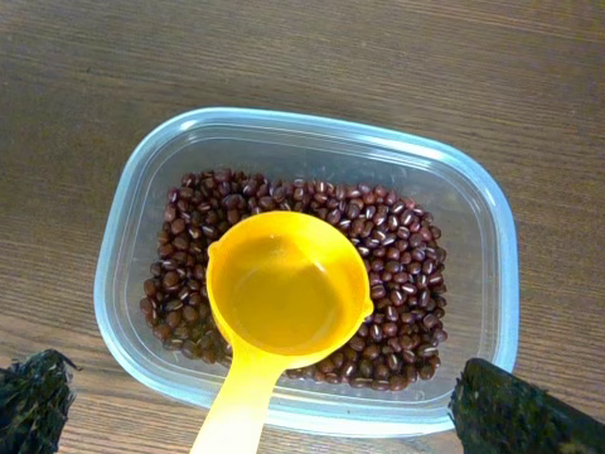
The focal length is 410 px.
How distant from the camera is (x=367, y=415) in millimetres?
150

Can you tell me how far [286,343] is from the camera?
0.527 feet

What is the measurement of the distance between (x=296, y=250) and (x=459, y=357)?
0.080 metres

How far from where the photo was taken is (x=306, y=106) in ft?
0.852

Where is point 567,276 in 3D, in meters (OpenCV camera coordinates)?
(0.154, 0.029, 0.251)

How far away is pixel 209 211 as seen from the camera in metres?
0.189

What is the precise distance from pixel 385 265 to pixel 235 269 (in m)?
0.072

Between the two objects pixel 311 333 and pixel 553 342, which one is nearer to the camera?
pixel 311 333

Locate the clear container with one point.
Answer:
[485,216]

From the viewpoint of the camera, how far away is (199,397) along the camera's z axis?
139mm

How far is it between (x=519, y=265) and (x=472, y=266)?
0.086 meters

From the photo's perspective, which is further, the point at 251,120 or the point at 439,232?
the point at 439,232

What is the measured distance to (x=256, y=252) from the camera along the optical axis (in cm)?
17.4

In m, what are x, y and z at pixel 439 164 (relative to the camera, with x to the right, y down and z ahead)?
(0.057, -0.026, 0.178)

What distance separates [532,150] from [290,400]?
0.741 ft

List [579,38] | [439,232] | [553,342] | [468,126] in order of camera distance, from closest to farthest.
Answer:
[439,232] → [553,342] → [468,126] → [579,38]

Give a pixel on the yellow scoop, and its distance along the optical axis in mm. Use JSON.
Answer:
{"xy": [289, 296], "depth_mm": 174}

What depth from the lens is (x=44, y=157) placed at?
22.8 cm

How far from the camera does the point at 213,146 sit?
17.9 cm
